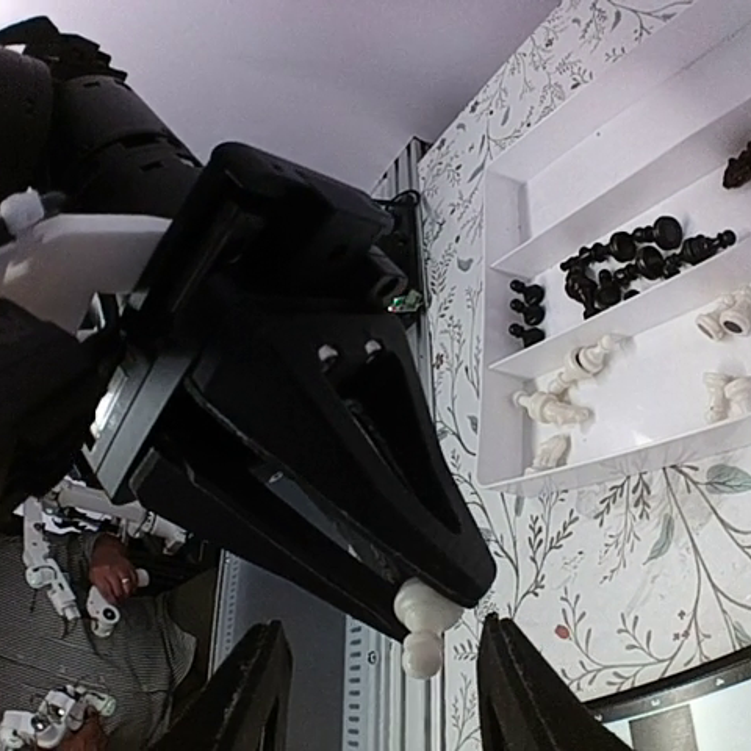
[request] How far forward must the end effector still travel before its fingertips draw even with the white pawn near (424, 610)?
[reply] 1.3 centimeters in the pointing direction.
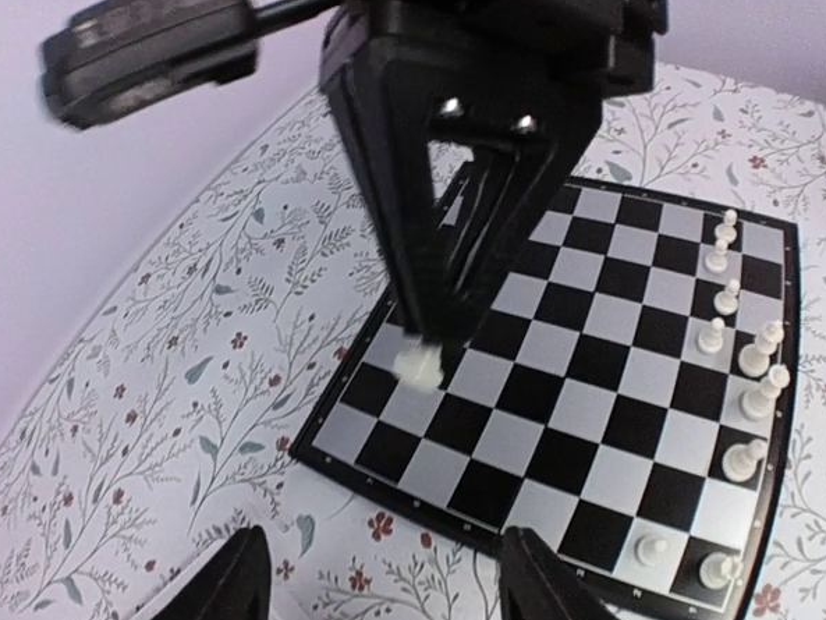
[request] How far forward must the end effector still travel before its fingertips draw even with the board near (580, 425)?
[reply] 12.8 centimeters in the pointing direction.
